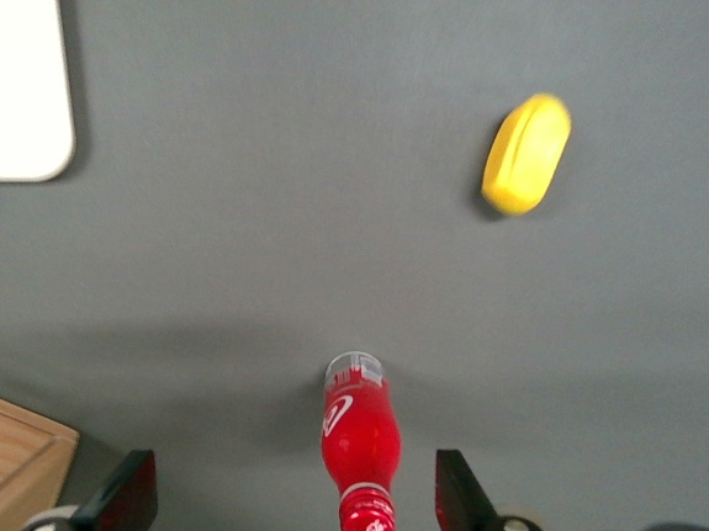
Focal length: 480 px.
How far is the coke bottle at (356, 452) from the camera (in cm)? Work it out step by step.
Actual size ≈ 4.8 cm
Endpoints: (322, 452), (401, 452)
Size in pixels = 401 - 322 = 79 px
Distance from the camera = focal length · actual size / size in pixels = 480 · 4.8 / 79 = 29.2 cm
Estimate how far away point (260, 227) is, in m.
0.37
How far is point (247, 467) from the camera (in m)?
0.42
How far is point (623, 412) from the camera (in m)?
0.41
